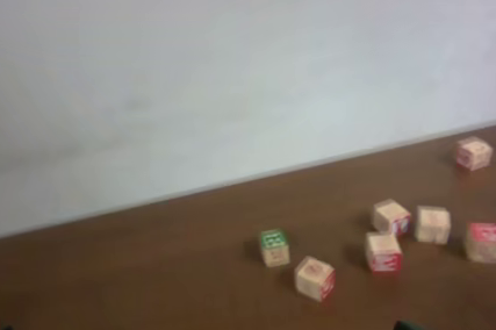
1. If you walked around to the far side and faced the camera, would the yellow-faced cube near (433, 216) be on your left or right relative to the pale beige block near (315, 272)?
left
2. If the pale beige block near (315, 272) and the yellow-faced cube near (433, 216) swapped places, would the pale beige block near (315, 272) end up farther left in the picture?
no
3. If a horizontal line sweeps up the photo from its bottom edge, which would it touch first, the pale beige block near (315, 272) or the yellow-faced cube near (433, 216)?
the pale beige block
